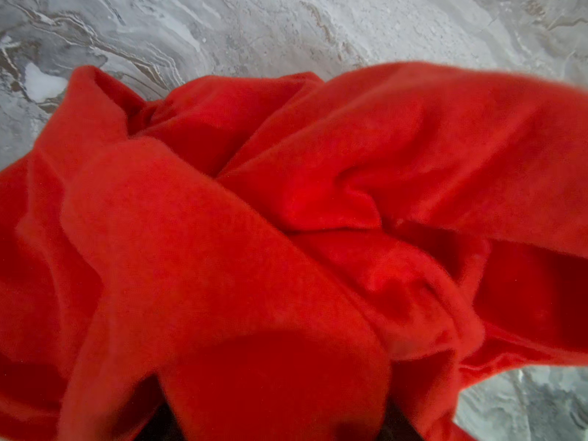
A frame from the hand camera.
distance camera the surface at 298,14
approximately 16.8 cm
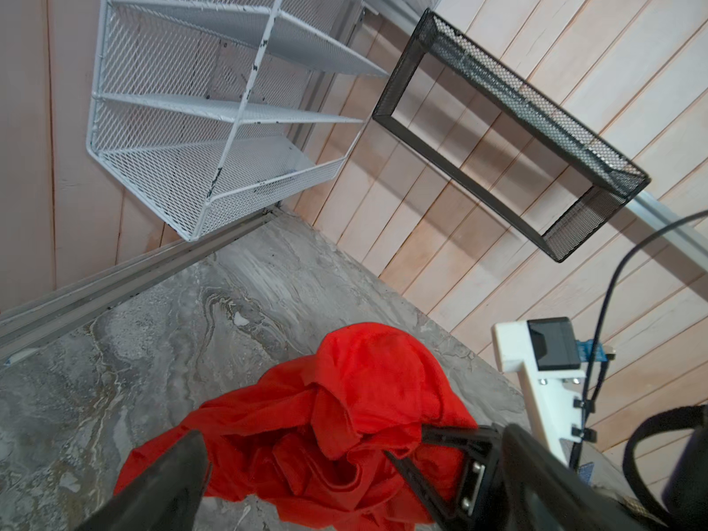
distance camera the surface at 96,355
approximately 28.1 cm
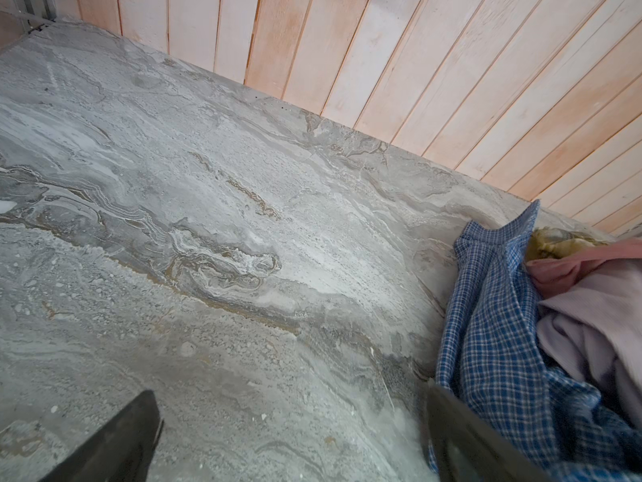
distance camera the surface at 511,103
approximately 46.7 cm
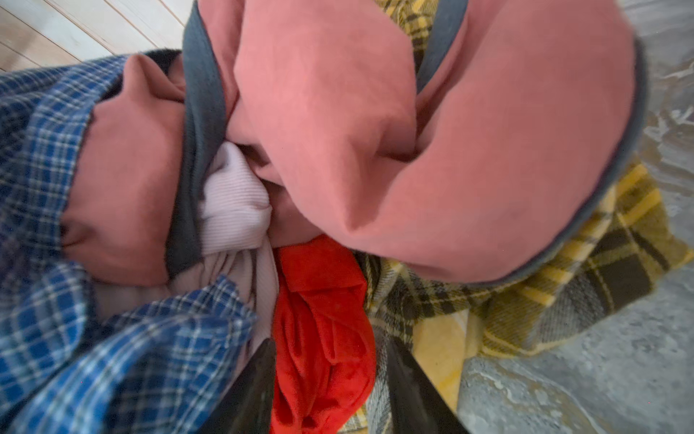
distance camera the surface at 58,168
approximately 9.1 cm
